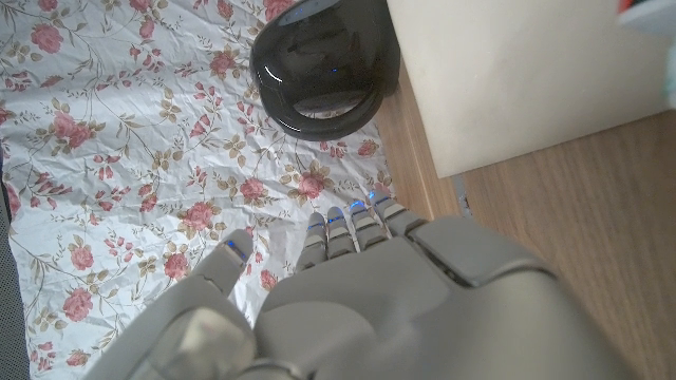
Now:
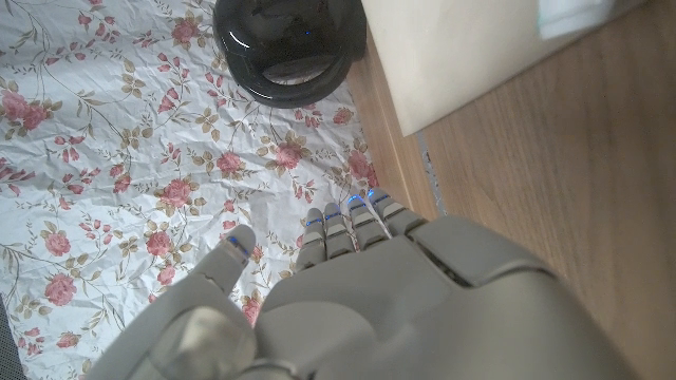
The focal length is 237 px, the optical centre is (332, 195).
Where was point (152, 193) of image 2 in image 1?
[176, 215]
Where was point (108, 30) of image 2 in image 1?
[154, 60]
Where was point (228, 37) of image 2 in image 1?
[263, 71]
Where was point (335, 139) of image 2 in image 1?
[359, 171]
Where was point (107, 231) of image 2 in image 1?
[129, 249]
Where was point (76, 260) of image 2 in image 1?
[96, 275]
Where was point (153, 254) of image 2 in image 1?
[169, 277]
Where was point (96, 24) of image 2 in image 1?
[144, 56]
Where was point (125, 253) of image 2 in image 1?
[143, 273]
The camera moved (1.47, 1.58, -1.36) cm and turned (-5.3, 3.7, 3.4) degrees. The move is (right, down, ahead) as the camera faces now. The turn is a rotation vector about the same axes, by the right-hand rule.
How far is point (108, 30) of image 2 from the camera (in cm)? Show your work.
In image 1: (154, 60)
Lens distortion: small, but non-square pixels can throw off triangulation
Depth ≈ 50.0 cm
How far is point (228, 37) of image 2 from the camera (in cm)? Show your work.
In image 1: (263, 71)
Lens distortion: small, but non-square pixels can throw off triangulation
Depth ≈ 33.3 cm
